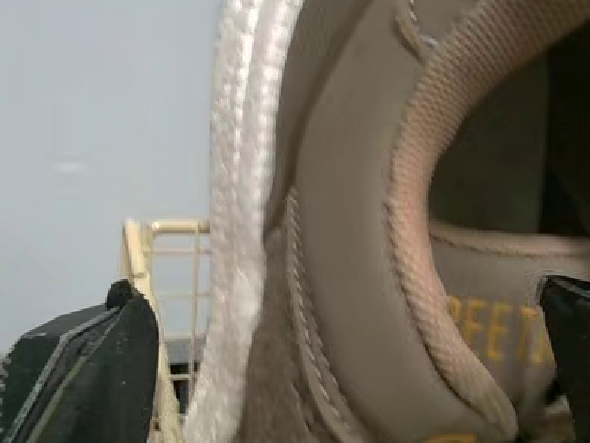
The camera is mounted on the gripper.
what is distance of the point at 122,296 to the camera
9.2 centimeters.
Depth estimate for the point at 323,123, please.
9.0 centimeters.
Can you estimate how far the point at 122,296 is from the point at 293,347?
2.8 centimeters.
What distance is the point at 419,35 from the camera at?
8.2 centimeters.
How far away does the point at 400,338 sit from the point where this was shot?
8.0 centimeters.
